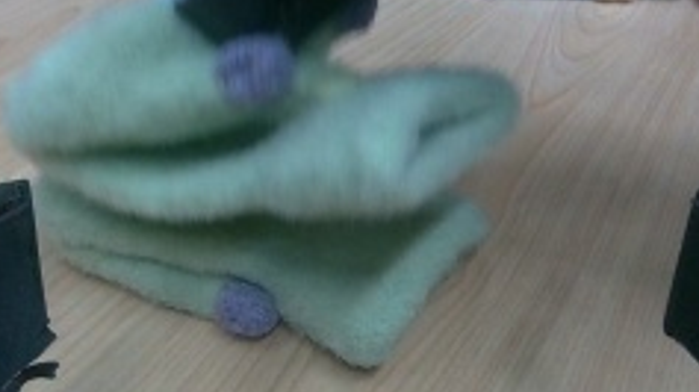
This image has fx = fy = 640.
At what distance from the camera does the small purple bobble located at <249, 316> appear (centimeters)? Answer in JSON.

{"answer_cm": 15.1}

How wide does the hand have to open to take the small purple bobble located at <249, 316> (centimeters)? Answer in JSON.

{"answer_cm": 1.5}

